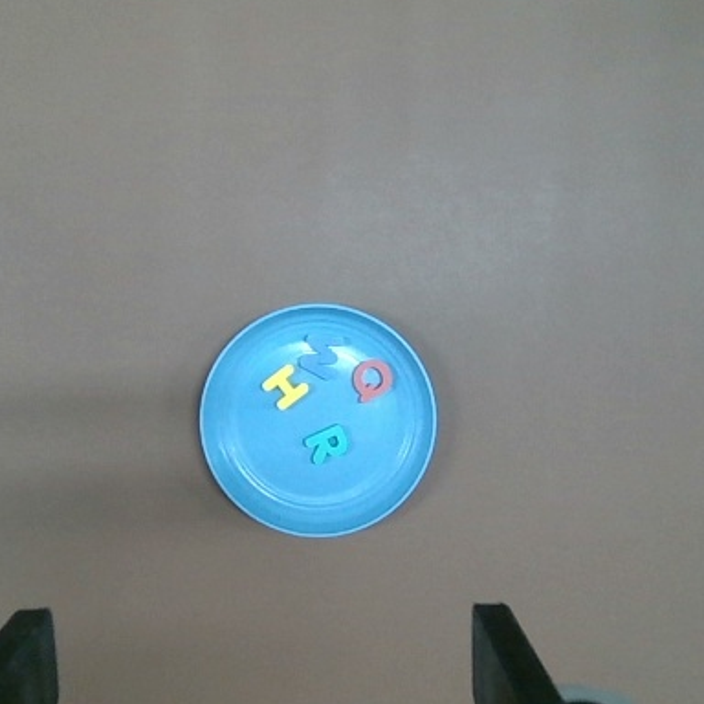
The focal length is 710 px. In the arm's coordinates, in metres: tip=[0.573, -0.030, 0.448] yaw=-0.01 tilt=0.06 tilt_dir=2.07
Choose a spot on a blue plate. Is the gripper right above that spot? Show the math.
Blue plate: pixel (318, 422)
Where the gripper would land: (308, 391)
Error right in the picture ~ 0.007 m
Error up in the picture ~ -0.027 m
Picture right, in the arm's axes = (cos(yaw), sin(yaw)) = (cos(-0.01), sin(-0.01)) = (1.000, -0.010)
Picture up, in the arm's axes = (-sin(yaw), cos(yaw)) = (0.010, 1.000)
Move = error right * picture right + error up * picture up = 0.007 * (1.000, -0.010) + (-0.027) * (0.010, 1.000) = (0.007, -0.027) m
Target = tip + move = (0.573, -0.030) + (0.007, -0.027) = (0.580, -0.057) m
Length of the move = sqrt(0.007**2 + (-0.027)**2) = 0.028 m
Lined up (within 0.02 m)? 0.028 >= 0.02, so no
